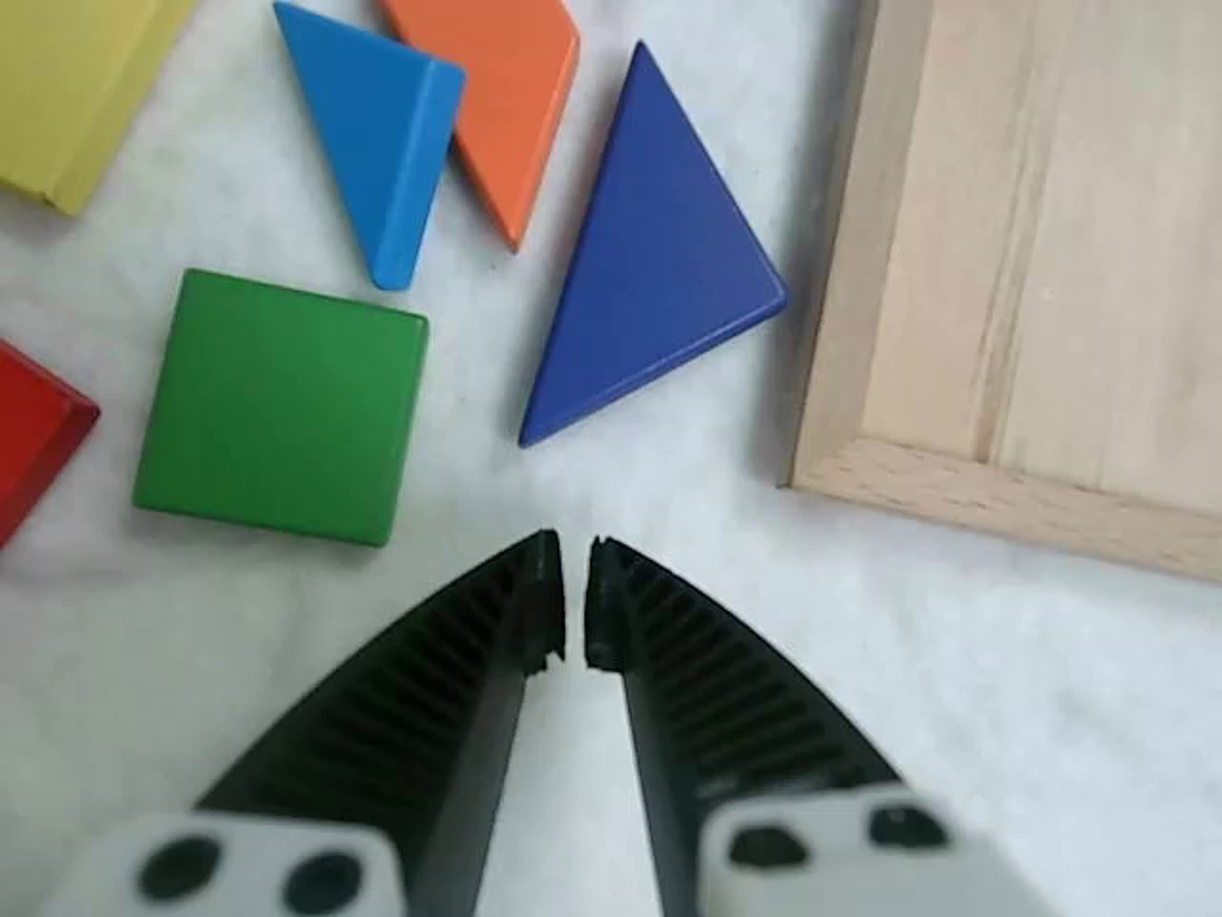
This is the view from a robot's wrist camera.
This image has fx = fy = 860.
The green square has a width of 1.6 in.
The green square sits 5.7 in from the camera.
The dark-blue triangle at pixel (673, 276) appears at a camera distance of 6.0 in.
The green square at pixel (287, 390) lies at a distance from the dark-blue triangle at pixel (673, 276) of about 2.7 in.
